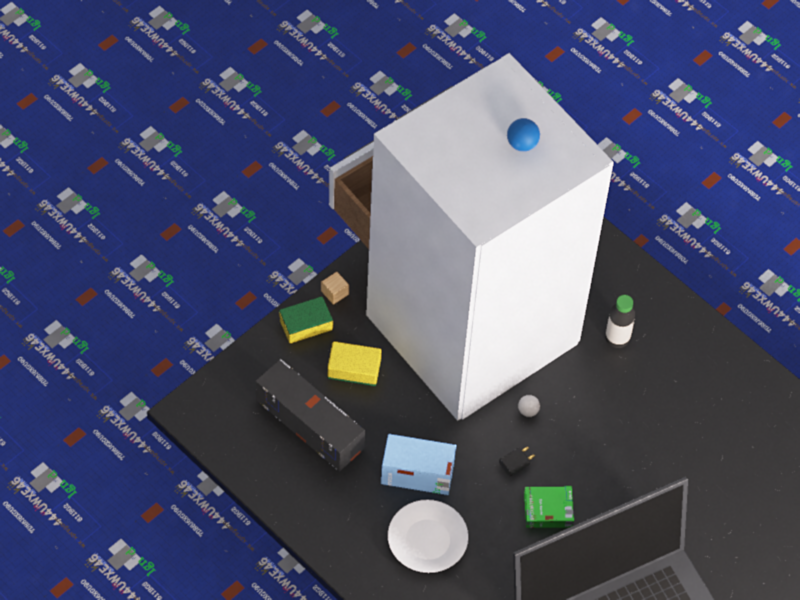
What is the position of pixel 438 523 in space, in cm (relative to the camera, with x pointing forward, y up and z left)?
(446.6, -40.5, -7.0)

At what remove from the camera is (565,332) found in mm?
4597

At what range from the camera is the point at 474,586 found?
14.460 feet

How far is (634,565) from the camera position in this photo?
173.43 inches

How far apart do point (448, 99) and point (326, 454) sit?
2.361ft

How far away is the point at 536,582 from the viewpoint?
429.2 centimetres

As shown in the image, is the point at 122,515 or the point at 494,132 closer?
the point at 494,132

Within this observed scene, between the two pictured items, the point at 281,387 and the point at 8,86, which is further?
the point at 8,86

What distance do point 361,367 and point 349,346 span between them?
5.0 centimetres

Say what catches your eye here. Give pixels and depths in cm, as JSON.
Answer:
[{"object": "ball", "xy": [529, 406], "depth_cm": 456.2}, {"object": "box", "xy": [548, 507], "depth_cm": 446.5}]

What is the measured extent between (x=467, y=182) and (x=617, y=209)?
1568mm

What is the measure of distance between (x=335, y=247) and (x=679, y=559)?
1443 mm

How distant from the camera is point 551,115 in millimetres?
4222

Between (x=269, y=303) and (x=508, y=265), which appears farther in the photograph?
(x=269, y=303)

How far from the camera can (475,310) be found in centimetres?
425.4

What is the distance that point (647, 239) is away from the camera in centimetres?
562.2

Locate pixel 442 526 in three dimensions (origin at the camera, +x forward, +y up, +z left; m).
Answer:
(4.463, -0.410, -0.077)

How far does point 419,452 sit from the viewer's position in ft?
14.632
